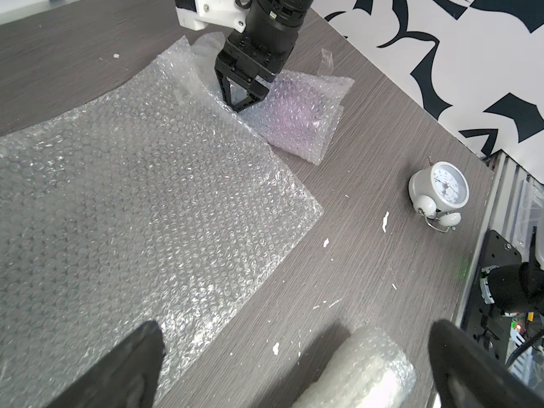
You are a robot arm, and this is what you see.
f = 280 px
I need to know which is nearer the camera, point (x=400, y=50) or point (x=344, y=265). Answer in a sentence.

Depth-wise, of point (x=400, y=50) and point (x=344, y=265), the nearer is point (x=344, y=265).

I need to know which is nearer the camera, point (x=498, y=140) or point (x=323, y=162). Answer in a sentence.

Depth-wise, of point (x=498, y=140) and point (x=323, y=162), the nearer is point (x=323, y=162).

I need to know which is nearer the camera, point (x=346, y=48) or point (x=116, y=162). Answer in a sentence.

Depth-wise, of point (x=346, y=48) and point (x=116, y=162), the nearer is point (x=116, y=162).

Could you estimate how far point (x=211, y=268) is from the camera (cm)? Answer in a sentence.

Relative to the camera, point (x=211, y=268) sits at a depth of 33.4 centimetres.

